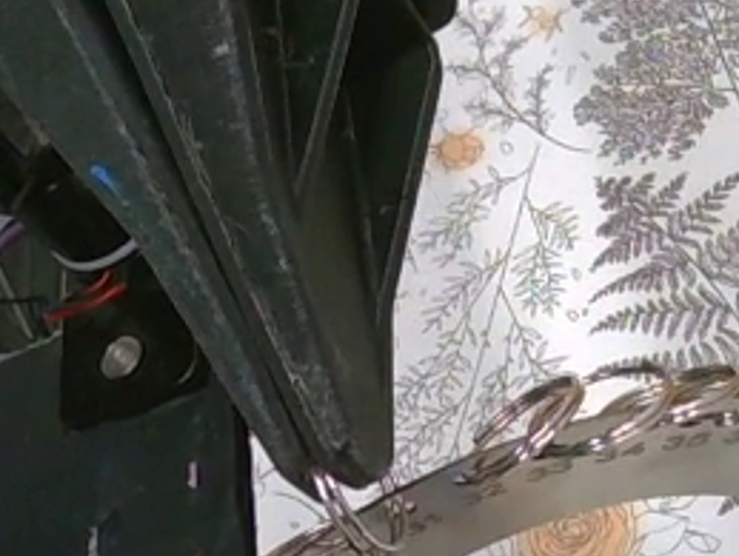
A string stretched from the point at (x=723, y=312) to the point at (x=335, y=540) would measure 23 cm.
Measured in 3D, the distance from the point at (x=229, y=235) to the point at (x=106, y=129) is 2 cm.
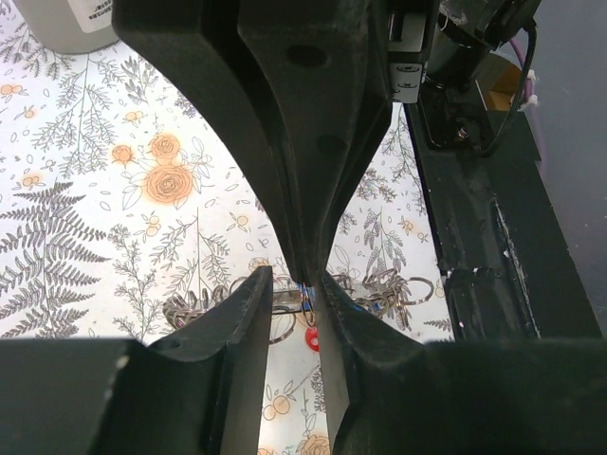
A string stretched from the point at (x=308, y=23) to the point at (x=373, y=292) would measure 27 cm.
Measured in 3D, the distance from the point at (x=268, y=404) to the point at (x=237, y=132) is 22 cm.
